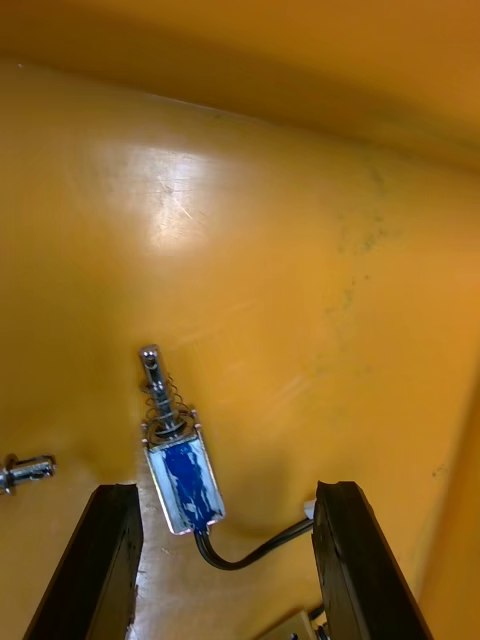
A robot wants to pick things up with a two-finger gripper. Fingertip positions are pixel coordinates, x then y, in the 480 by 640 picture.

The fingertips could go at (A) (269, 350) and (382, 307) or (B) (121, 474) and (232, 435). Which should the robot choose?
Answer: B

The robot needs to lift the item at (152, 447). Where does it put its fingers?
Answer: [[102, 463], [234, 410]]

